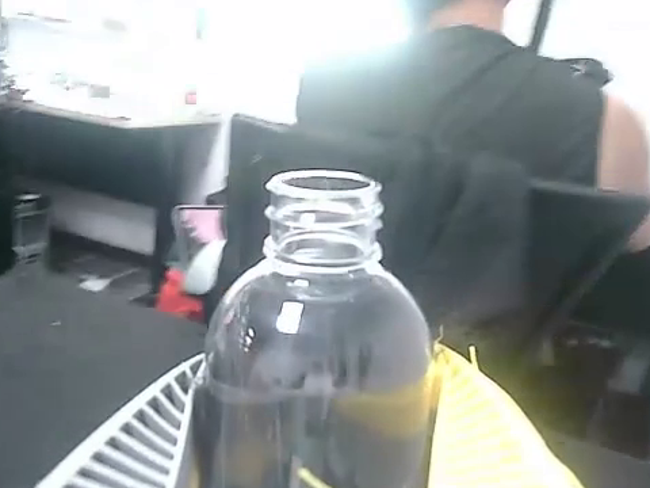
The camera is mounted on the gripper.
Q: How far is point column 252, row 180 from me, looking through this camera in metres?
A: I'd estimate 0.676 m.
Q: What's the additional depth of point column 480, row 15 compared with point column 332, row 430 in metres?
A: By about 0.685 m.
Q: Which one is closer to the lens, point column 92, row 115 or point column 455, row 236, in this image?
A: Point column 455, row 236, I think.
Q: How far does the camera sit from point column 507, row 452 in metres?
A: 0.095 m or so.
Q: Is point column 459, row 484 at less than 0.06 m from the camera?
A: no
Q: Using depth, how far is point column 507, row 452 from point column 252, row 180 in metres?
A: Around 0.600 m.
